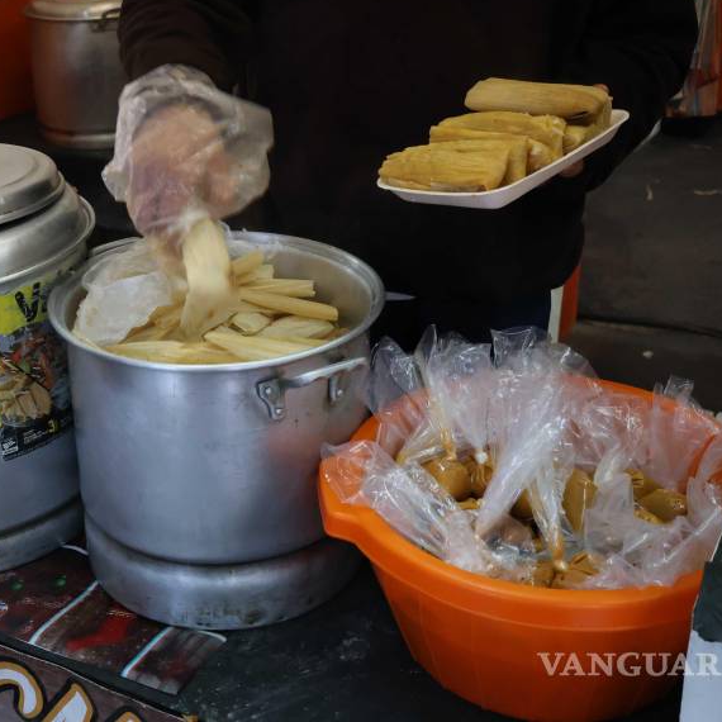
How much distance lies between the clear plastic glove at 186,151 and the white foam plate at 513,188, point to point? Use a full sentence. From the clear plastic glove at 186,151 to the white foam plate at 513,188 it is 0.31 m.
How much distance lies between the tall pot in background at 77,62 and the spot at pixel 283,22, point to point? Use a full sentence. From the tall pot in background at 77,62 to the spot at pixel 283,22 it is 0.93 m.
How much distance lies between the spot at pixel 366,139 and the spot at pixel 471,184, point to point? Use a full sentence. From the spot at pixel 366,139 to the spot at pixel 471,184 it is 0.41 m.
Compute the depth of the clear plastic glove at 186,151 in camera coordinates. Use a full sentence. In camera coordinates, the clear plastic glove at 186,151 has a depth of 1.57 m.
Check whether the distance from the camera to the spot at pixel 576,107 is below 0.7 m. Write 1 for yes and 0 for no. 0
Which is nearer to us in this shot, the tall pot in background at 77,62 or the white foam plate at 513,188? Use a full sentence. Comparing the tall pot in background at 77,62 and the white foam plate at 513,188, the smaller distance from the camera belongs to the white foam plate.
